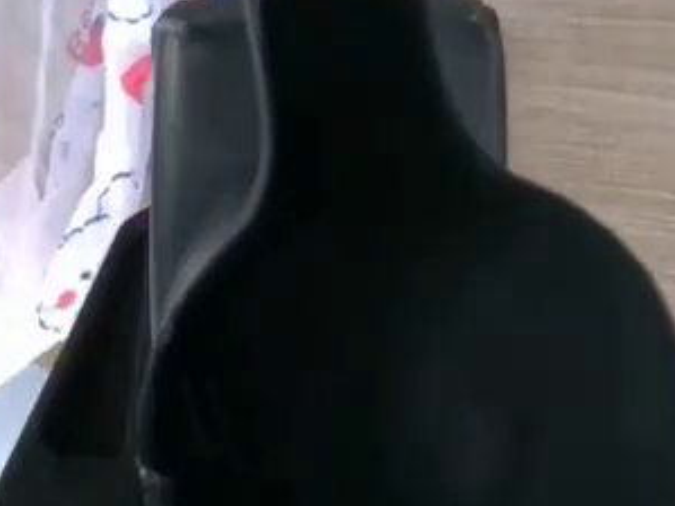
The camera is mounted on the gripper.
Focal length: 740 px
Query: From where this photo was taken, how far away is point <25, 120> in millimetres? Answer in a sentence.
Result: The z-distance from the camera to point <25, 120> is 452 mm.
Query: If you measured straight from point <111, 123> to point <91, 44> with a ruler, what would you get in millimetres? Answer in a sentence.
Result: The actual distance between point <111, 123> and point <91, 44> is close to 131 mm.
Query: How far away does point <669, 213> sit from the point where this was shot in millimetres? Answer in a sentence.
Result: The depth of point <669, 213> is 302 mm.
Query: What's the distance from my viewpoint to point <132, 86> in millimetres? Answer in a sentence.
Result: Point <132, 86> is at a depth of 327 mm.
Query: Quick one: point <651, 202> or point <14, 28>, which is farther out from the camera? Answer in a sentence.
Result: Of point <14, 28> and point <651, 202>, the more remote from the camera is point <14, 28>.
Query: Which is closest to the camera between point <91, 44> and point <111, 123>? Answer in a sentence.
Result: Looking at point <91, 44> and point <111, 123>, the camera sits closer to point <111, 123>.
